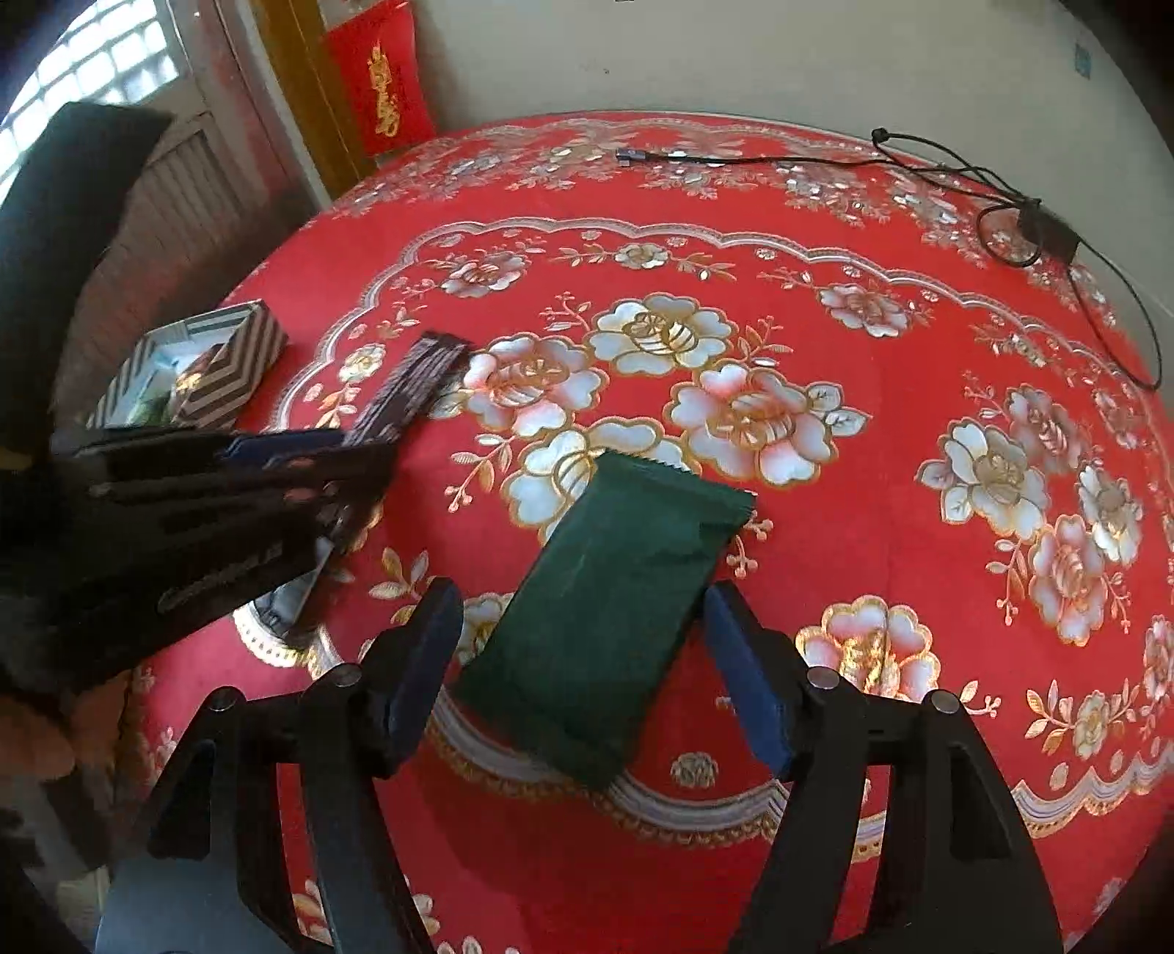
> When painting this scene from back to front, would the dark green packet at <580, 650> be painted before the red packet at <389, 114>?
no
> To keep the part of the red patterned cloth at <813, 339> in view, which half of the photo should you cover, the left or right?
left
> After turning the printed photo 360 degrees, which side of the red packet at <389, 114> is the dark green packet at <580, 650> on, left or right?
right
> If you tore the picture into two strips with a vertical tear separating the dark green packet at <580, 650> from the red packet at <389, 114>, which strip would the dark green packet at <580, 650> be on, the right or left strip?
right
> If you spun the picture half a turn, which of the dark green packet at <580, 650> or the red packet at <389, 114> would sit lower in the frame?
the red packet
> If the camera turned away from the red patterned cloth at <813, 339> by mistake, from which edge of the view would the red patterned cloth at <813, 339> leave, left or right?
right
